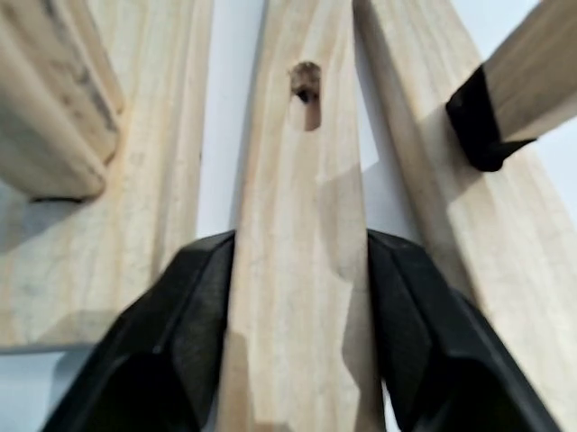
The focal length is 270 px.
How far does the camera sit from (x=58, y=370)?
0.280 feet

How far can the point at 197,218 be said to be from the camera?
0.343ft

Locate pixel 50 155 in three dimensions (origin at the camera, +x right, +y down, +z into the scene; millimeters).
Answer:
(-59, -18, 66)

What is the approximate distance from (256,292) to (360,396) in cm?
3.8

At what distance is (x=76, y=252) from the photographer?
0.258ft

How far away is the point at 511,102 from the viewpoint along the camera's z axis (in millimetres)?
75

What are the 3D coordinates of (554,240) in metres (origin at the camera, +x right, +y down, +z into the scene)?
(0.083, 0.004, 0.086)

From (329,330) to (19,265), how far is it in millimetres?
89

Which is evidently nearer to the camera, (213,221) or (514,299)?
(514,299)

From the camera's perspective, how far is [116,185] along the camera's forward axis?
86 millimetres

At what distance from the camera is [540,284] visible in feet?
0.27

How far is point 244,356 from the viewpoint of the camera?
0.07 metres

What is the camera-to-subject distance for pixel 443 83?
10.9 cm

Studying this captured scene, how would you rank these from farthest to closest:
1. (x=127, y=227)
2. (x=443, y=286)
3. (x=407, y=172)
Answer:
(x=407, y=172)
(x=127, y=227)
(x=443, y=286)

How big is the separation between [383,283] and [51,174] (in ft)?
0.30

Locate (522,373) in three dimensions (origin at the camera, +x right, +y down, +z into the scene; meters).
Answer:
(0.046, 0.029, 0.054)

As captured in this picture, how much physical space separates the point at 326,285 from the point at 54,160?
0.253 feet

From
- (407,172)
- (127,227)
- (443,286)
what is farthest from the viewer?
(407,172)

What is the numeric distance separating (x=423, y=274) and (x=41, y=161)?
0.10 m

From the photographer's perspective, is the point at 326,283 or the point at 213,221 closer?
the point at 326,283

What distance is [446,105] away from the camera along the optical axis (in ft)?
0.34

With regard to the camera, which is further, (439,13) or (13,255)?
(439,13)

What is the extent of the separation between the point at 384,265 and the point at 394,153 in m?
0.07
